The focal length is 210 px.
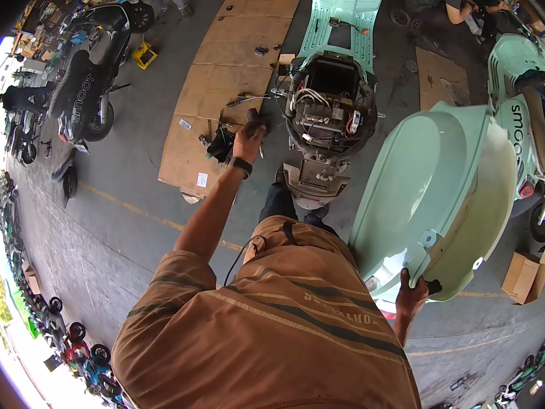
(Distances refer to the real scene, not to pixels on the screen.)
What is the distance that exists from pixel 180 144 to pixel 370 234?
1.526 meters

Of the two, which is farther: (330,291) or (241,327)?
(330,291)

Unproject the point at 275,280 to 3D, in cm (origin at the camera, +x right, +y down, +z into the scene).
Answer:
(0.4, 9.8, 25.8)

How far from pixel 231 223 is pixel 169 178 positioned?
0.645m

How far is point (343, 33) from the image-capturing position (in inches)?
32.96

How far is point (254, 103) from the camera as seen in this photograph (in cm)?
140.5

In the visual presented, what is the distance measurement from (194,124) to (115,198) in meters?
1.217

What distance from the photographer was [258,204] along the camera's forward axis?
1.528 m

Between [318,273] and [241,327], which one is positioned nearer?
[241,327]

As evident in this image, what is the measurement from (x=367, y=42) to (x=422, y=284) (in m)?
1.321

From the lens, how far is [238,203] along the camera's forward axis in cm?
149.0

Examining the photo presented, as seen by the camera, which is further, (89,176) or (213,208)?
(89,176)

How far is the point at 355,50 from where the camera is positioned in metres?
0.911

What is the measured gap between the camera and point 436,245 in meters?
0.652

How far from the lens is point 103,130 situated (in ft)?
5.194

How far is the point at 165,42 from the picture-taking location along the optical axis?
147.4 centimetres

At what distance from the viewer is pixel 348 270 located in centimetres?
34.2

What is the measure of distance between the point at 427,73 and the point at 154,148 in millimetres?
2495

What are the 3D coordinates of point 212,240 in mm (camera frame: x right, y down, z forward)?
(-124, 75, 420)

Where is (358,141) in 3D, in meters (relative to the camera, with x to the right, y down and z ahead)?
(0.311, -0.230, 0.693)

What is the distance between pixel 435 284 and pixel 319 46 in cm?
129.1

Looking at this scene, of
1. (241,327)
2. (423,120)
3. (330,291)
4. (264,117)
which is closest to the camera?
(241,327)

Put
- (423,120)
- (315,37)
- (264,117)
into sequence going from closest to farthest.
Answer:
(423,120), (315,37), (264,117)
